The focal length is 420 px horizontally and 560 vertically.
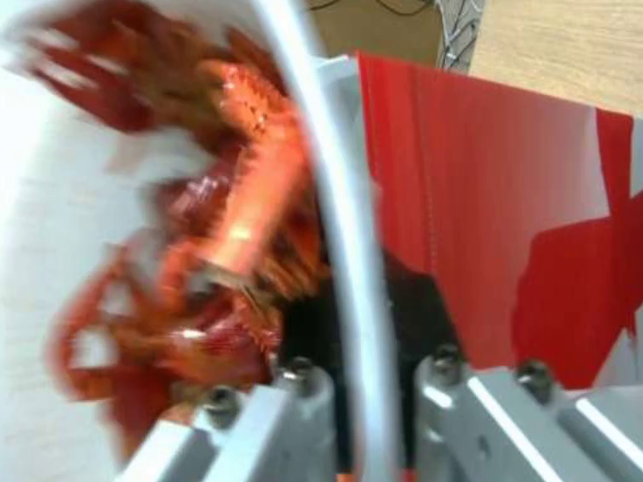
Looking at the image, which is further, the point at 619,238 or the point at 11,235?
the point at 619,238

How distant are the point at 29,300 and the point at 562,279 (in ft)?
0.853

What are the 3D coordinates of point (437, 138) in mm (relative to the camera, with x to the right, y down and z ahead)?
(49, -33, 175)

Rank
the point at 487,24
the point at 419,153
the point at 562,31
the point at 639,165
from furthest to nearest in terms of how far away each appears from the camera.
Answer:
the point at 487,24 → the point at 562,31 → the point at 639,165 → the point at 419,153

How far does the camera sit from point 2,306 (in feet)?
0.595

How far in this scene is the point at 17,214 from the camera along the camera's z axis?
0.179 meters

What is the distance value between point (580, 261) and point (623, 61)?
0.214 meters

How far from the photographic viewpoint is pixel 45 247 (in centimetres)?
18.2

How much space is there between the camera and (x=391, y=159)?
16.9 cm

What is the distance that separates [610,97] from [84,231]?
0.411 m

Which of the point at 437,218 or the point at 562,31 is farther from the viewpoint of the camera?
the point at 562,31

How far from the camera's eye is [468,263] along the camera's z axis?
0.185 meters

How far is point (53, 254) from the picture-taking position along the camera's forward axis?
0.600 feet

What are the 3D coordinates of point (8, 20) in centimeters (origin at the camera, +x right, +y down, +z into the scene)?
(-12.0, -6.3, 15.6)

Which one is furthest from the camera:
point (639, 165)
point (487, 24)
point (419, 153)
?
point (487, 24)

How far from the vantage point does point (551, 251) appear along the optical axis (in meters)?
0.212

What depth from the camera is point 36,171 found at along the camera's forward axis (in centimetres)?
17.7

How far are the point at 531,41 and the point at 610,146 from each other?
253mm

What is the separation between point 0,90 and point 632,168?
12.22 inches

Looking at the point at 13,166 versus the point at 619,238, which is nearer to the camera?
the point at 13,166

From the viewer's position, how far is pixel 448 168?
178 mm

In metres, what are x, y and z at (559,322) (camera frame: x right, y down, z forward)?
(0.127, 0.032, 0.220)

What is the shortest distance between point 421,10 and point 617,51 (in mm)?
1565
